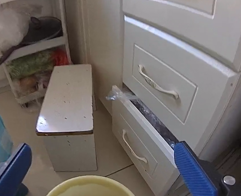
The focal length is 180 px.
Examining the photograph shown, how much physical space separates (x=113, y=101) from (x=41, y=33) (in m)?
0.543

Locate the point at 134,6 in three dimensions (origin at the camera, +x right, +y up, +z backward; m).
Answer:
(0.037, 0.215, -0.375)

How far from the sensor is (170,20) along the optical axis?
11.56 inches

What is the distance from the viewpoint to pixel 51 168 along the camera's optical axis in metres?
0.635

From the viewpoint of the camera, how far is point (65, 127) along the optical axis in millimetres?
477

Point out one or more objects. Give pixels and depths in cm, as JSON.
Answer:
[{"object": "white box stool", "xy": [69, 116], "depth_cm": 51.0}, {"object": "bottom drawer", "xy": [140, 133], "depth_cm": 47.0}, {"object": "pale yellow bin", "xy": [74, 191], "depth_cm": 37.8}]

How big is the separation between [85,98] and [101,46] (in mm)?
207

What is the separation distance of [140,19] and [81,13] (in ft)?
1.427

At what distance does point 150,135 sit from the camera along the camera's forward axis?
42.6 centimetres

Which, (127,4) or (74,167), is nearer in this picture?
(127,4)

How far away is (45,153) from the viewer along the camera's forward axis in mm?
687

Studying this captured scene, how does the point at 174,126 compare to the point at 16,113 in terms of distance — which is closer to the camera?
the point at 174,126

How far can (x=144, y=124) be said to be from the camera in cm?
44.8

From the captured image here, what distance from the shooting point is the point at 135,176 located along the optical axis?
2.066 ft

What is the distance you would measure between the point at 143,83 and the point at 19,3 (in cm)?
72.1

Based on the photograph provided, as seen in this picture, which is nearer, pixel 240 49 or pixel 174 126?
pixel 240 49

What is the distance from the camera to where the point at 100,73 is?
721 mm

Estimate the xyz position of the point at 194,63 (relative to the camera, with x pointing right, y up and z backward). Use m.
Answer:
(0.130, 0.060, -0.285)
